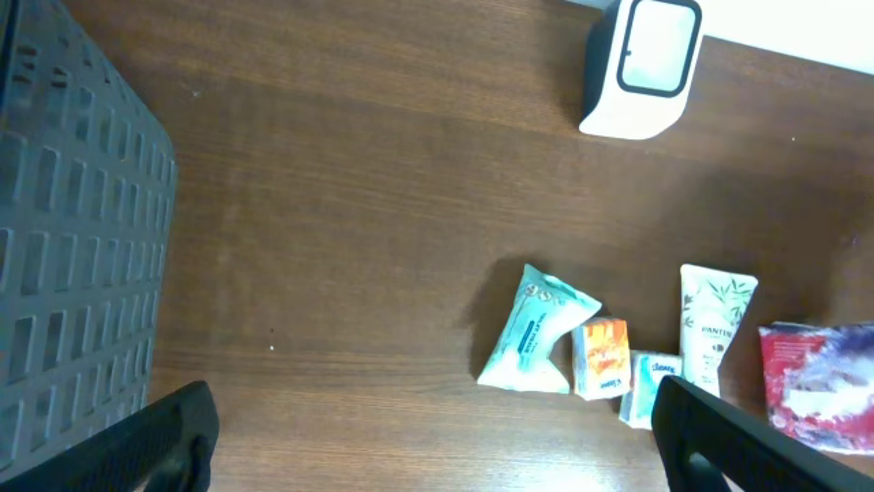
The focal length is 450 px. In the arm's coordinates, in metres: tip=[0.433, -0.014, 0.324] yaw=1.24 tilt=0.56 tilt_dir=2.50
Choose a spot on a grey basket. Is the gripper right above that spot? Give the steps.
Grey basket: at (86, 149)
Spot straight below the gripper: (369, 307)
Gap right in the image ≈ -0.151 m
Gap up in the image ≈ 0.089 m
Image right, in the arm's axes = (cos(yaw), sin(yaw)) = (cos(1.24), sin(1.24)) = (0.325, 0.946)
Image up, in the arm's axes = (-sin(yaw), cos(yaw)) = (-0.946, 0.325)
Move = gap right × image right + gap up × image up = -0.151 × (0.325, 0.946) + 0.089 × (-0.946, 0.325) = (-0.133, -0.114) m
Target = tip + move = (0.433, -0.014) + (-0.133, -0.114) = (0.300, -0.128) m
Distance to move = √((-0.133)² + (-0.114)²) = 0.175 m
Lined up (within 0.02 m)? 0.175 ≥ 0.02, so no
